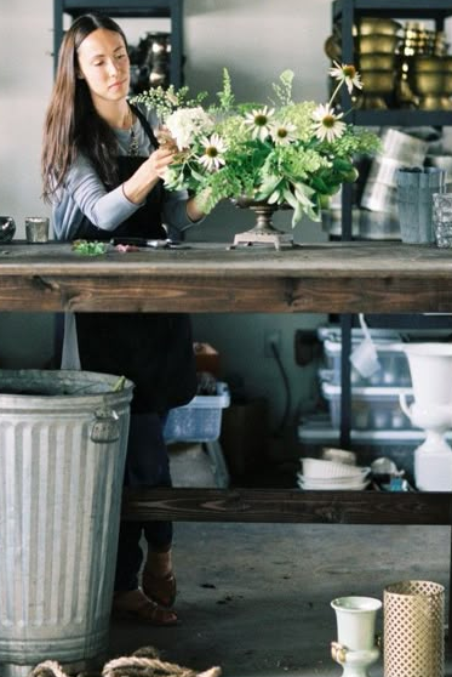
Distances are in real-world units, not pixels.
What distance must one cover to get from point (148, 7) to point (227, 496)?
8.69 ft

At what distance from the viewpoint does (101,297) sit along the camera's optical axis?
134 inches

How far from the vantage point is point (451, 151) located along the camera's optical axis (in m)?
6.56

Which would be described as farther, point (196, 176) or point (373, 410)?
point (373, 410)

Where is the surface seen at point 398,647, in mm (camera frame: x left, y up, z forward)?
(-434, -777, 3623)

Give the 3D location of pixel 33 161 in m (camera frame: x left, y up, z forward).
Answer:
(0.90, 0.83, 6.67)

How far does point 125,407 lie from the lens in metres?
3.66

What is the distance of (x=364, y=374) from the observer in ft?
20.3

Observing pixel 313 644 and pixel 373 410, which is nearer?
pixel 313 644

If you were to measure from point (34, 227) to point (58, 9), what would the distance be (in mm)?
1930

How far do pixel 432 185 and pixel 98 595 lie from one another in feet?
5.09

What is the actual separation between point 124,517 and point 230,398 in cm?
250

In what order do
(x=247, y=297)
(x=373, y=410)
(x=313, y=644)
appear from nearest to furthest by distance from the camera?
(x=247, y=297)
(x=313, y=644)
(x=373, y=410)

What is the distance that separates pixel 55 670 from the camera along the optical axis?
141 inches

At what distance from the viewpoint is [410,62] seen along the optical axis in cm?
611

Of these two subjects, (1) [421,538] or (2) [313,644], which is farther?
(1) [421,538]

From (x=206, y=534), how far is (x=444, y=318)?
4.92ft

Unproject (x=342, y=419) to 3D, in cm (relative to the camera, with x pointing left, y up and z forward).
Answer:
(-50, -35, 619)

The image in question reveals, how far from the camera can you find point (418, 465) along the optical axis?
238 inches

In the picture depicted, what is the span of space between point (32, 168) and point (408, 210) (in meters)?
2.85

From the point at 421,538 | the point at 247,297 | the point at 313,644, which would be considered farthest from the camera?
the point at 421,538

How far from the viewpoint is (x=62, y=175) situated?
4203mm

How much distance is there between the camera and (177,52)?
5978 mm
